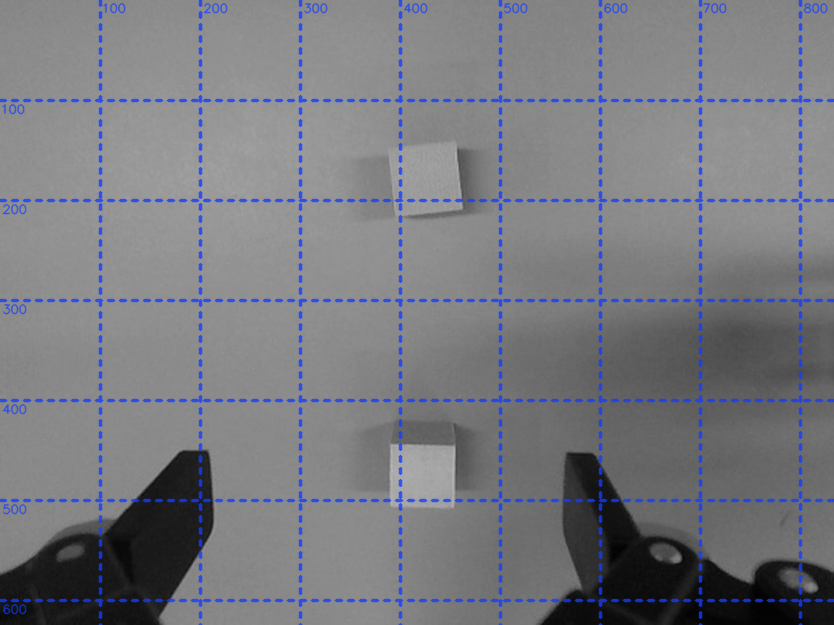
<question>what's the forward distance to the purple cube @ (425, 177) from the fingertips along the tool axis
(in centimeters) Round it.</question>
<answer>37 centimetres.</answer>
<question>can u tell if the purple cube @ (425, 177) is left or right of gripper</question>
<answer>Right.</answer>
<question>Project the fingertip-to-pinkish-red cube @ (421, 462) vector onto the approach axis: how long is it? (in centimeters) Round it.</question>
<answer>38 centimetres.</answer>
